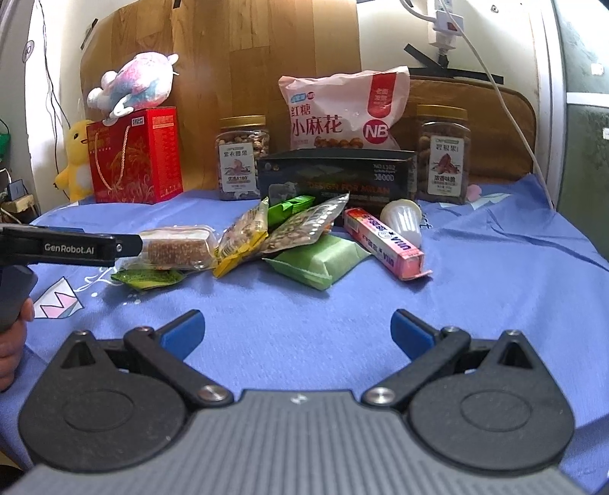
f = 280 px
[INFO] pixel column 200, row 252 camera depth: 239 mm
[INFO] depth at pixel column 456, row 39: 384 mm
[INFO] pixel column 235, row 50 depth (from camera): 479 mm
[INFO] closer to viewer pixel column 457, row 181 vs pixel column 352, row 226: pixel column 352, row 226
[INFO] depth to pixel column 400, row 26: 406 mm
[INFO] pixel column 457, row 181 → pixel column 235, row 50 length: 503 mm
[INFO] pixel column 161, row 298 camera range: 217 mm
